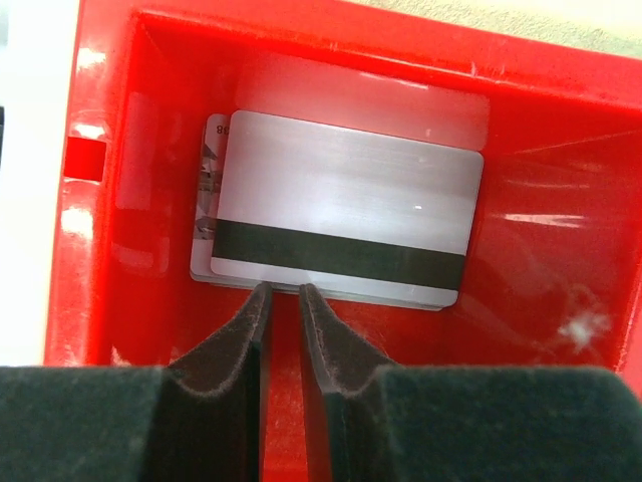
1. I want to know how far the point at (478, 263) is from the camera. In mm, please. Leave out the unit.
148
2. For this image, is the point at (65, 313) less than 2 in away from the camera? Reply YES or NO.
NO.
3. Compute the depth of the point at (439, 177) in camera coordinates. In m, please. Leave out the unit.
0.147
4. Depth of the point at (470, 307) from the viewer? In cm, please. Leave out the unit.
14.9
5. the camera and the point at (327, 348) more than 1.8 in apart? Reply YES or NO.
YES.
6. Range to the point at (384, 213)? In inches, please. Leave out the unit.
5.8
